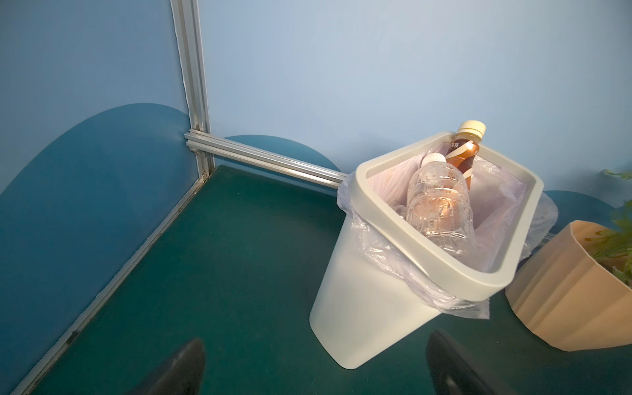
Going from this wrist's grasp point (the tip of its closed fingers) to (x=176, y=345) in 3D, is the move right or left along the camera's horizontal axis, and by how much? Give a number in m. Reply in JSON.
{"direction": "left", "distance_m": 0.192}

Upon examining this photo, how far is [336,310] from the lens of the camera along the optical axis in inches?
11.16

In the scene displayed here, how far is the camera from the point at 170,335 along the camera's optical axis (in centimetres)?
31.9

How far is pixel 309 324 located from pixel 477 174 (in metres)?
0.339

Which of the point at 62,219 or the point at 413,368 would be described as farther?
the point at 413,368

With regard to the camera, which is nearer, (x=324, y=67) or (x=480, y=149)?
(x=480, y=149)

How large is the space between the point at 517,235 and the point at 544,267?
351mm

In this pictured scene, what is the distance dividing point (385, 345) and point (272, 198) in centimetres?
38.0

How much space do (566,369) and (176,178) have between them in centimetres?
87.4

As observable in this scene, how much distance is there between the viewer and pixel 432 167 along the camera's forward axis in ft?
0.869

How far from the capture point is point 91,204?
0.323 metres

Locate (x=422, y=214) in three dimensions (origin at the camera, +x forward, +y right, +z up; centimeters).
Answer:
(24.0, 12.0, -0.1)

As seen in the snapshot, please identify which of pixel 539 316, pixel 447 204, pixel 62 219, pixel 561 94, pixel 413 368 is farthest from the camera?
pixel 539 316

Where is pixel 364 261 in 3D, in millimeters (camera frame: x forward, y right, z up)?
(210, 50, -44)

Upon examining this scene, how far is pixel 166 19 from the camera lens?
1.239ft

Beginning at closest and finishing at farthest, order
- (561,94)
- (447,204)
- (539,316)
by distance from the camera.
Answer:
(447,204)
(561,94)
(539,316)

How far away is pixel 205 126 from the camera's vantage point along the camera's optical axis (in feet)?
1.697

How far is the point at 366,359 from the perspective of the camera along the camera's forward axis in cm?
30.4

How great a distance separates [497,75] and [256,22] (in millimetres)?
437

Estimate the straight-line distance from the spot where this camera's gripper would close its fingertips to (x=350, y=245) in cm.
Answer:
13.4

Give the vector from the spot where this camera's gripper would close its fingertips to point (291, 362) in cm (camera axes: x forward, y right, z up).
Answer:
(23.6, -3.0, -15.7)

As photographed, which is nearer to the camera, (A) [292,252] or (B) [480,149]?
(B) [480,149]

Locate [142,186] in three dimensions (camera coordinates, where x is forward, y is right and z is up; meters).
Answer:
(0.409, -0.314, 0.047)

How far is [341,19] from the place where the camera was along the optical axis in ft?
1.235

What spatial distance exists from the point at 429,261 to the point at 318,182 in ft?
1.291

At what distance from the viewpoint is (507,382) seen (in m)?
0.381

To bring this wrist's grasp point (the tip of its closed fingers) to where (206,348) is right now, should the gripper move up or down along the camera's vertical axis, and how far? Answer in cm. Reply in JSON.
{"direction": "down", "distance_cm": 13.1}
